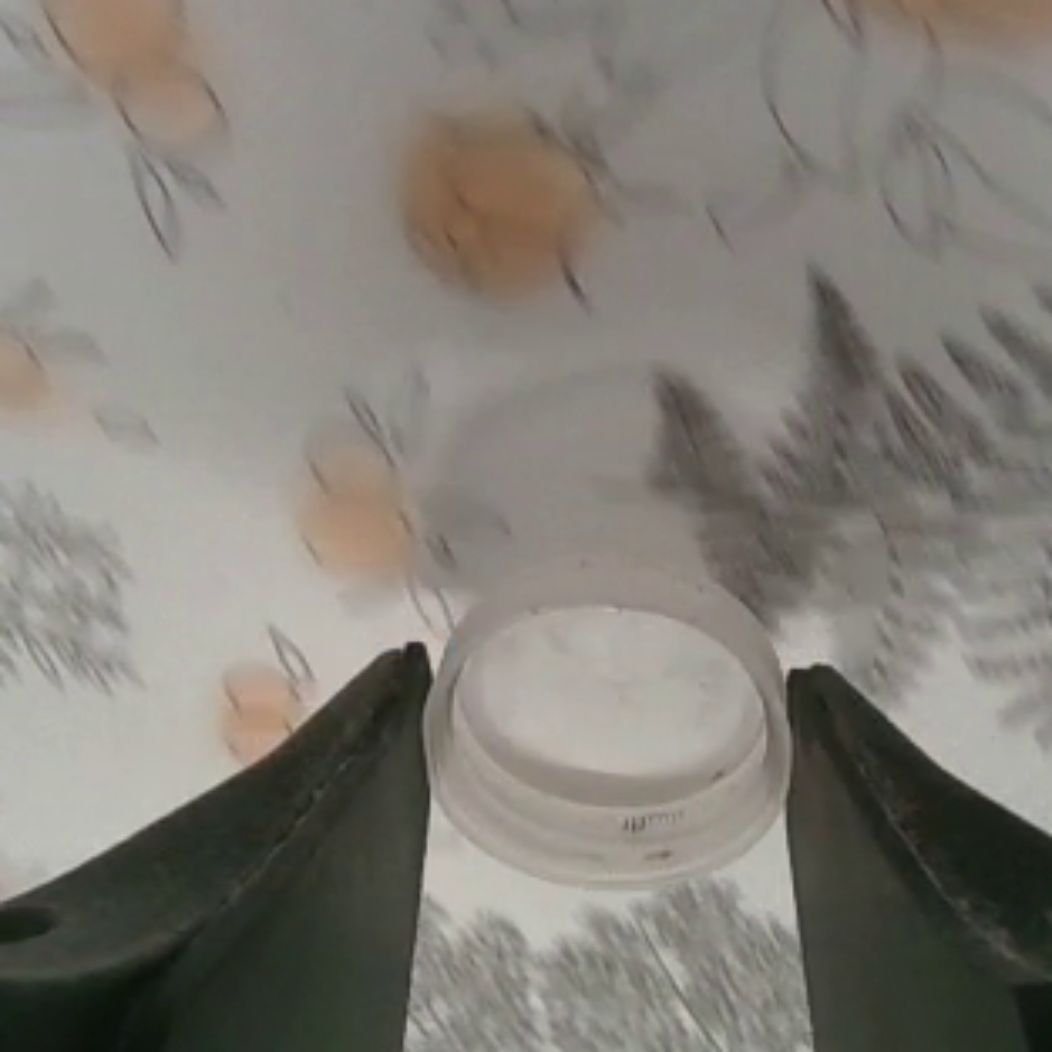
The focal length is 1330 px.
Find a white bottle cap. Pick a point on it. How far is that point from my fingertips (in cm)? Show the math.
Where the fingertips would meet: pixel (609, 686), depth ≈ 14.9 cm
White bottle cap: pixel (606, 724), depth ≈ 14.3 cm
Ahead = object depth − fingertip depth = 14.3 − 14.9 = -0.6 cm
Right of the fingertips ≈ 0.0 cm
Down from the fingertips ≈ 0.3 cm
Total distance = √(ahead² + right² + down²) = √((-0.6)² + 0.0² + 0.3²) = 0.7 cm
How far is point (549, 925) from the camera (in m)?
0.193
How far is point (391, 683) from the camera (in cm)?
13.1
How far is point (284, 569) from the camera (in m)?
0.157
